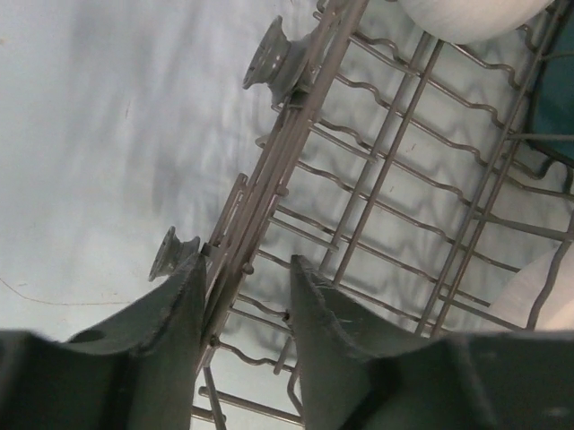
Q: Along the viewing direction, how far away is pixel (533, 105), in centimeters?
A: Approximately 27.2 cm.
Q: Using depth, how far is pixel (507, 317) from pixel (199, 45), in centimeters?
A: approx 24.7 cm
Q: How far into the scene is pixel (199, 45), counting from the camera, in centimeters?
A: About 21.5 cm.
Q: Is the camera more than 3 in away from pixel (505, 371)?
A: no
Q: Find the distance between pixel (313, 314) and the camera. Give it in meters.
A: About 0.091 m.
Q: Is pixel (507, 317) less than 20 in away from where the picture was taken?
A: yes
